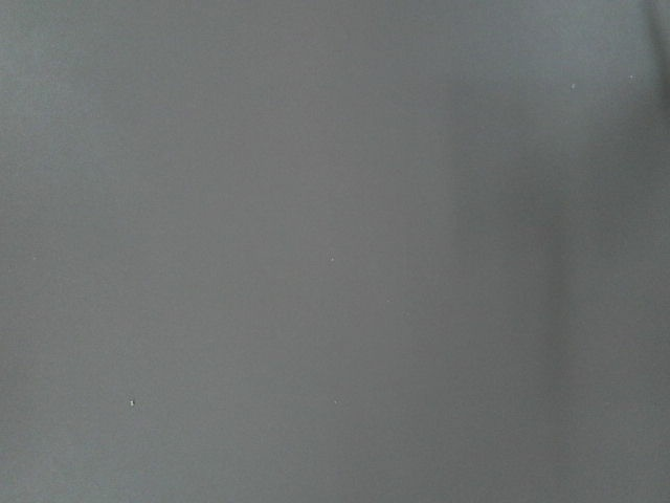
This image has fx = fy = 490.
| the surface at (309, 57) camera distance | 353mm |
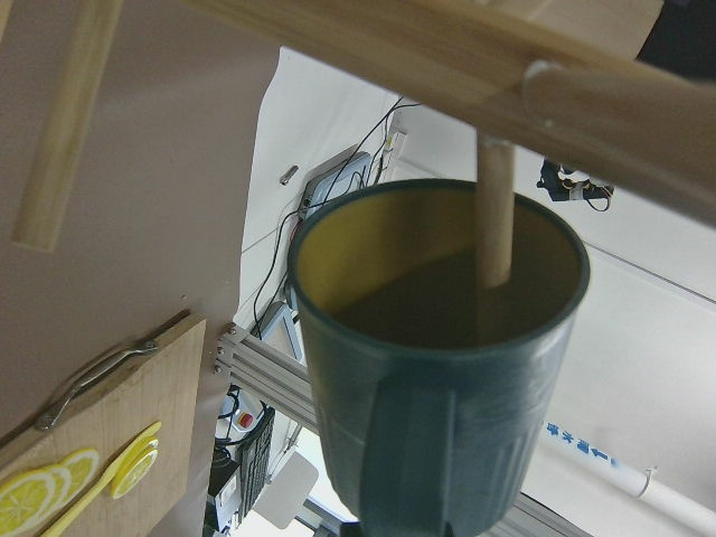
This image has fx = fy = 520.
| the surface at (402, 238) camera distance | 174mm |
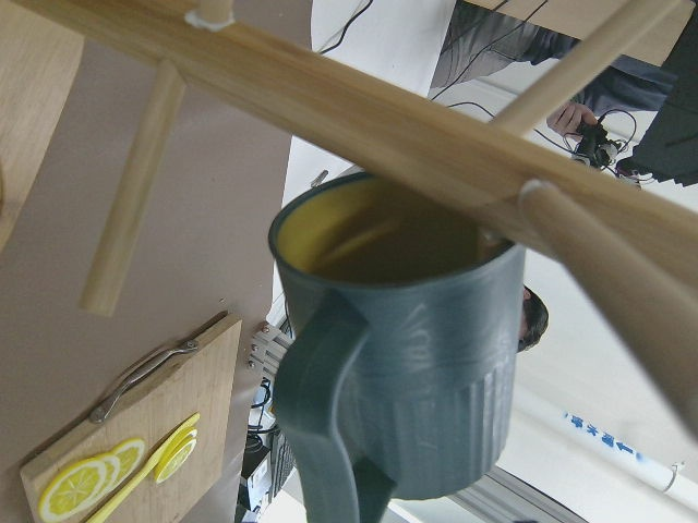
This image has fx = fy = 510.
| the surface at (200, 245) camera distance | 450mm |
